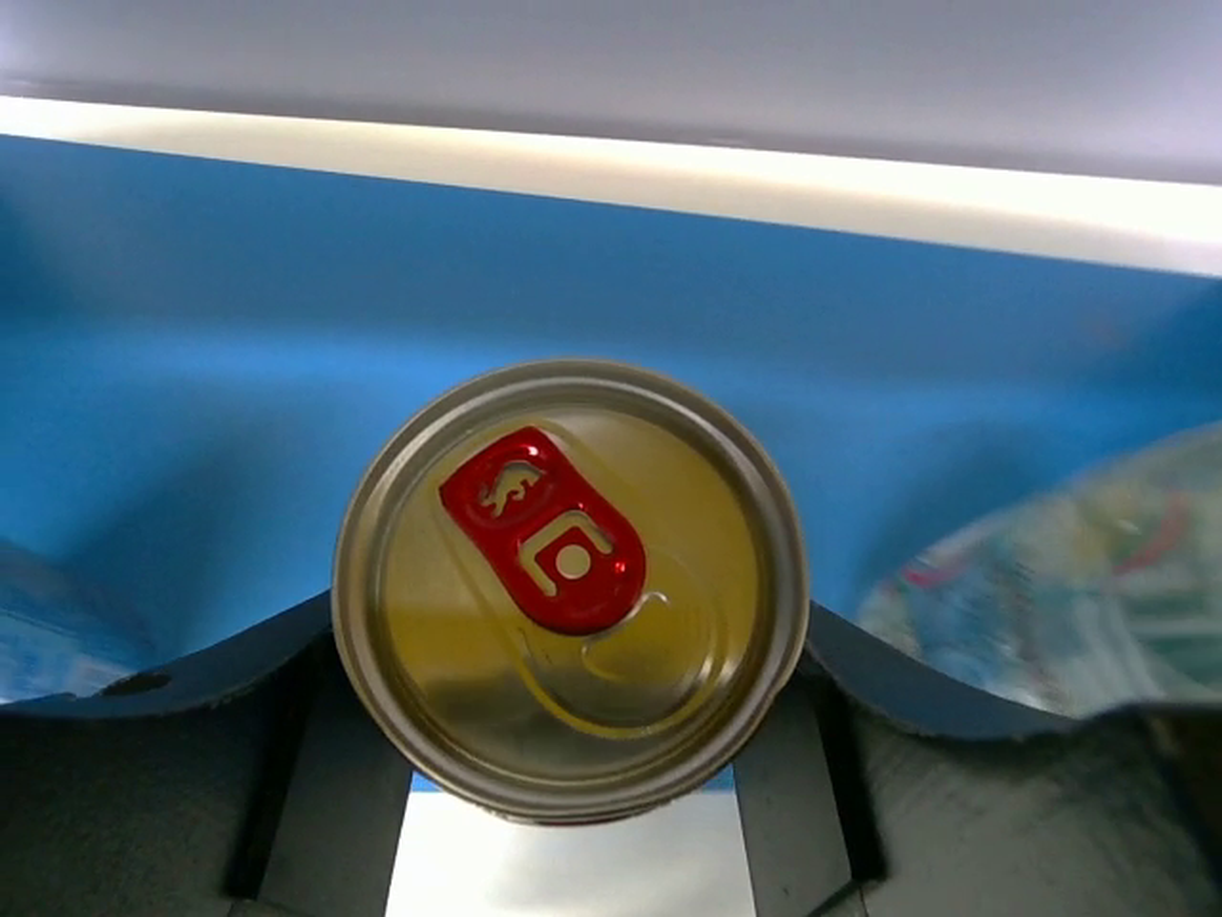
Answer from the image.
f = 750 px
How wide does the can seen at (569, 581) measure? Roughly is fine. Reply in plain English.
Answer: Edge to edge, the can seen at (569, 581) spans 6 cm.
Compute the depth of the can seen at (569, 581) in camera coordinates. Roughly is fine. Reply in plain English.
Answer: The camera is separated from the can seen at (569, 581) by 9 cm.
